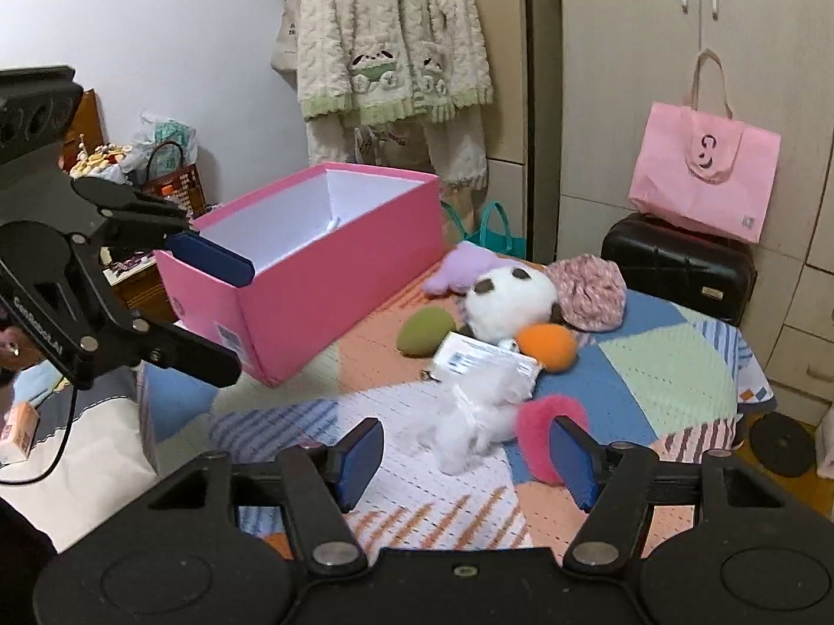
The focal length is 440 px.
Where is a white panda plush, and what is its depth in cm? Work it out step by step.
Position in the image: (506, 301)
Edge pixels: (465, 321), (550, 280)
Size in the image = sqrt((550 - 465)**2 + (321 - 280)**2) = 94 px
True size ~ 8.5 cm
Distance from the camera = focal length * true size / size in the image = 440 * 8.5 / 94 = 39.8 cm
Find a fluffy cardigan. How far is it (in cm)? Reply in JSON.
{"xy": [389, 26], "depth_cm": 88.1}
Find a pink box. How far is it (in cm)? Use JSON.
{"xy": [329, 278], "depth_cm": 38.7}
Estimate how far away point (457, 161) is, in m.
1.31
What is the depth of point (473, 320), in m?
0.39
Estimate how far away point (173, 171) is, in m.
1.09
